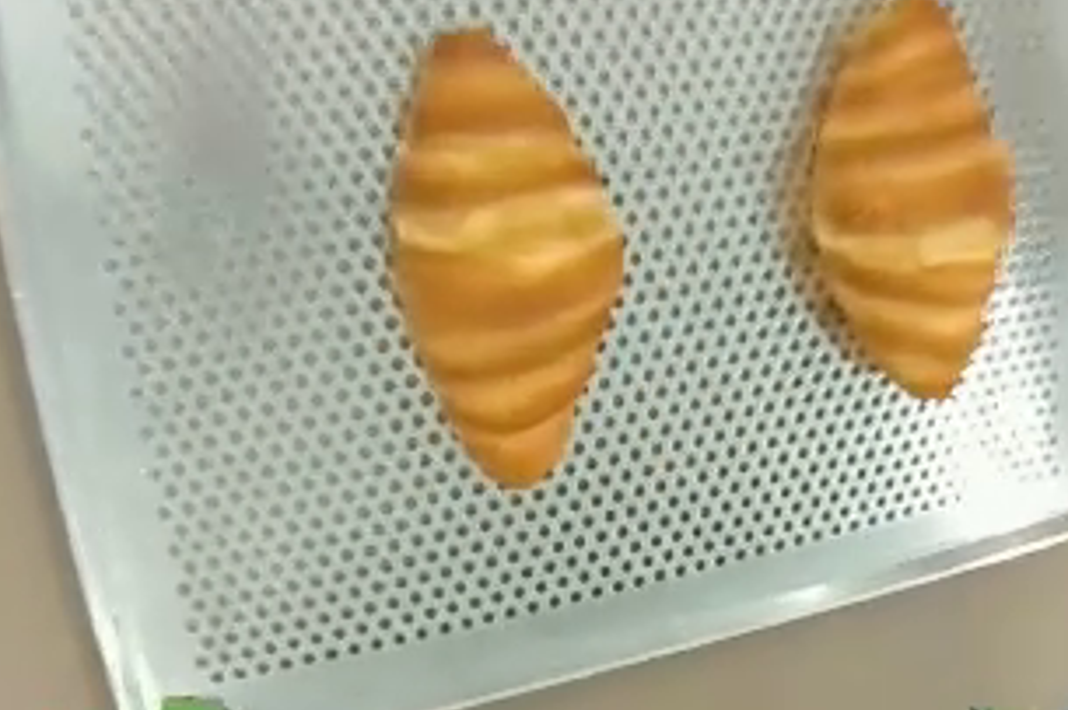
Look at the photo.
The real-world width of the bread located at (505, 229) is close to 7 cm.
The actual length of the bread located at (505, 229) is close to 14 cm.
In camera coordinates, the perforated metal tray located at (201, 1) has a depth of 37 cm.
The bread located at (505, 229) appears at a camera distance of 37 cm.
